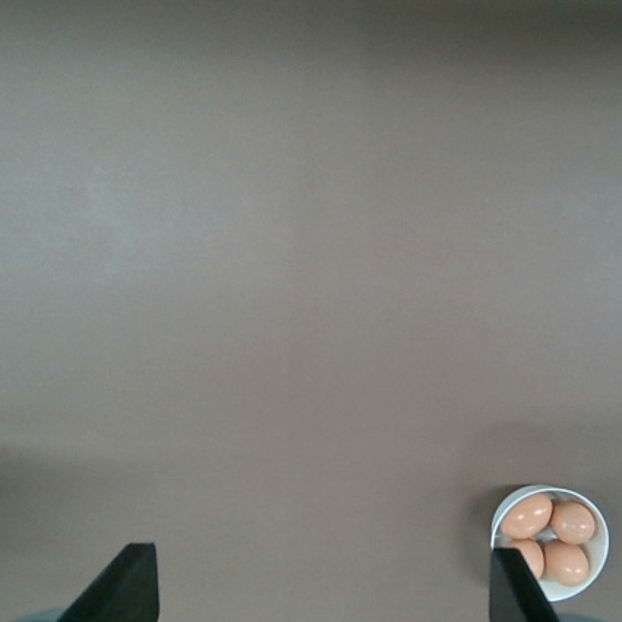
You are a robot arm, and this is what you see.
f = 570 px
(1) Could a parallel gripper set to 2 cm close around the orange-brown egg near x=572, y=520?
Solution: nope
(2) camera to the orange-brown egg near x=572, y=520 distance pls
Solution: 571 mm
